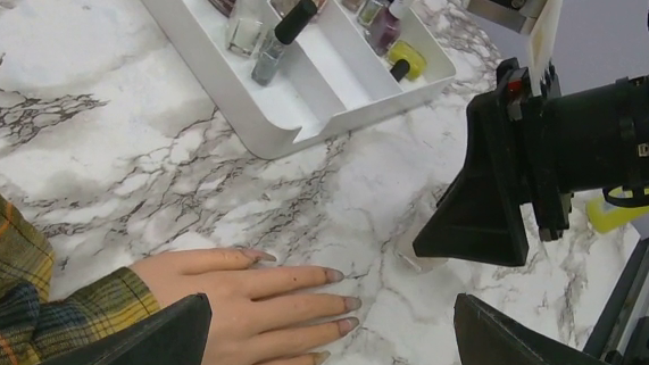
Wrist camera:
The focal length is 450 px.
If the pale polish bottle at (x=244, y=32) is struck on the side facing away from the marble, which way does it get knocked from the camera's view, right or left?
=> Left.
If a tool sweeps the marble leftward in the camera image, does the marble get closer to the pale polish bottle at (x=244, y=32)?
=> No.
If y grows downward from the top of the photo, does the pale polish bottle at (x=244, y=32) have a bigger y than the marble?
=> No.
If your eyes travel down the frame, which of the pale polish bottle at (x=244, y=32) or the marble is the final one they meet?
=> The marble.
